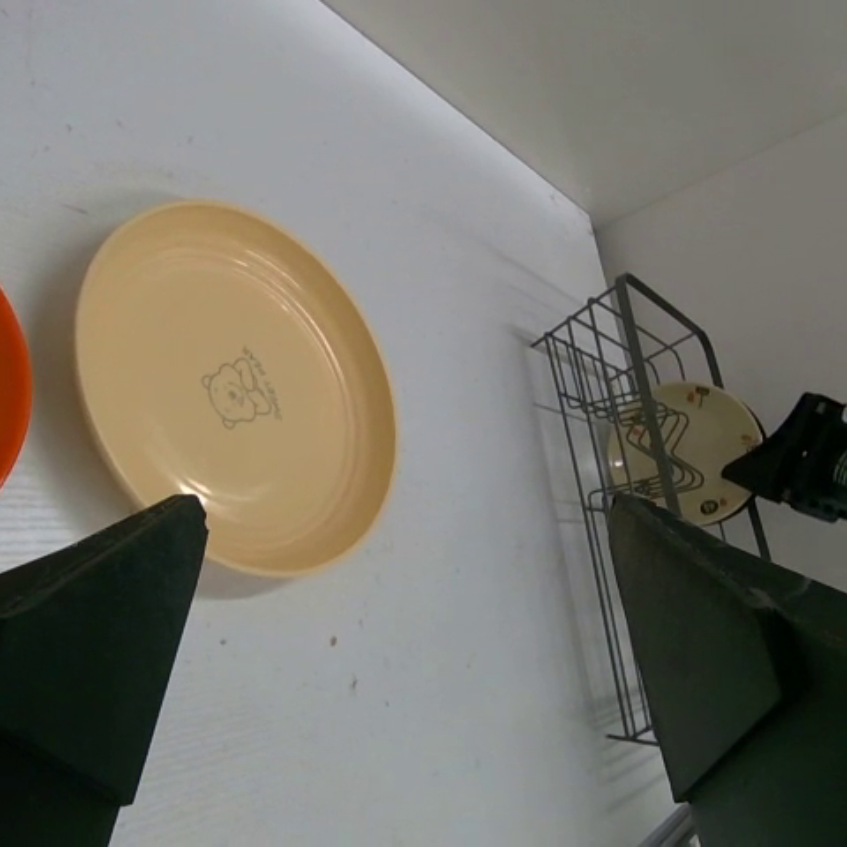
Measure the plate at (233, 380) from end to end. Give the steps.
Physical size: about 19.1 cm
Opposite edges: (126, 226), (343, 552)
Size in pixels = sqrt((343 - 126)^2 + (552 - 226)^2) = 392 px
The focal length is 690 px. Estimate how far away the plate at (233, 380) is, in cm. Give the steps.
Depth = focal length * physical size / size in pixels = 690 * 19.1 / 392 = 33.6 cm
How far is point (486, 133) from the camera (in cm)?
73.2
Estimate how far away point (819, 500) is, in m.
0.58
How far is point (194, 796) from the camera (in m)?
0.29
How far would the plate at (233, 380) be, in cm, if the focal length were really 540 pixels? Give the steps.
Depth = focal length * physical size / size in pixels = 540 * 19.1 / 392 = 26.3 cm
